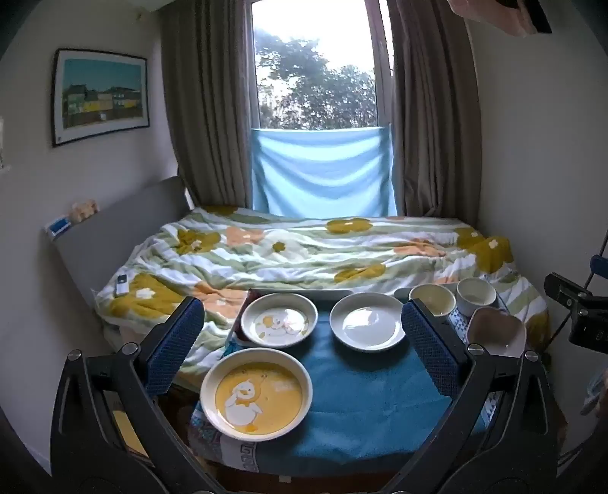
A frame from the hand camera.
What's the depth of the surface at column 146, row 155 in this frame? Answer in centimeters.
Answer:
123 centimeters
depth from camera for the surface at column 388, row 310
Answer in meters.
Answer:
0.52 meters
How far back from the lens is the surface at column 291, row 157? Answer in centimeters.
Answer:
164 centimeters
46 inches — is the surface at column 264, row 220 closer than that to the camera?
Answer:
no
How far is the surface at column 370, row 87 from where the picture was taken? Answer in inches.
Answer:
55 inches
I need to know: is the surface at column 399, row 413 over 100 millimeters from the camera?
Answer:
yes
